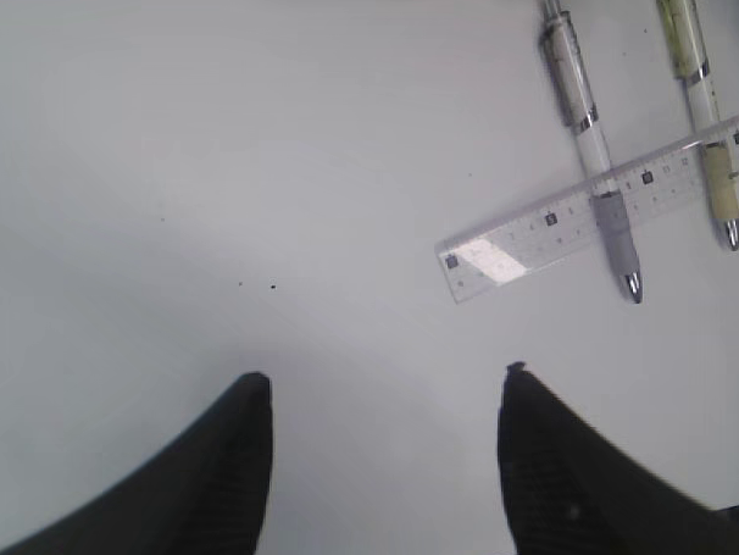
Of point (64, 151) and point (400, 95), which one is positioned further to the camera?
point (400, 95)

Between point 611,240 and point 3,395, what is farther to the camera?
point 611,240

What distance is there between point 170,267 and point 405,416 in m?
0.109

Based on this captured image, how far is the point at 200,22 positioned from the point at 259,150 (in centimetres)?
5.0

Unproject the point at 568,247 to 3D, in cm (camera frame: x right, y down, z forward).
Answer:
(8.7, -1.3, 26.2)

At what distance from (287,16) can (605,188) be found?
0.496ft

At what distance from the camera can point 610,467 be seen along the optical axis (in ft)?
0.276

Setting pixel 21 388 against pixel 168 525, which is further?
pixel 21 388

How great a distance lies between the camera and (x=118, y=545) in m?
0.066

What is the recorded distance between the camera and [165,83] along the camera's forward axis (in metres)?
0.216

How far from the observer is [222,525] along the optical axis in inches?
3.45

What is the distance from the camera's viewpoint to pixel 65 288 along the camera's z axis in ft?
0.692

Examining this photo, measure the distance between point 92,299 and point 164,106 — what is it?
7.3 cm

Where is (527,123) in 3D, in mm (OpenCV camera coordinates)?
(68, -66, 254)

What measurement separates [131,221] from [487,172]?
14.1 centimetres

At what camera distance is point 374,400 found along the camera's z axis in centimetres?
24.2

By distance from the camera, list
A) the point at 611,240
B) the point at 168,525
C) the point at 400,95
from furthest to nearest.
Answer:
the point at 611,240 → the point at 400,95 → the point at 168,525

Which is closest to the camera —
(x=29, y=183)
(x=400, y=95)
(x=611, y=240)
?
(x=29, y=183)

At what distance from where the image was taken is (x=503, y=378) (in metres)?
0.257

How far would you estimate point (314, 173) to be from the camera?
23.1 centimetres

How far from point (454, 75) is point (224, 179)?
103 mm

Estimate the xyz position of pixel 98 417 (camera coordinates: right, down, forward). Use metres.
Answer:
(-0.096, 0.049, 0.216)

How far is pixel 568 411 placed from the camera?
0.102m
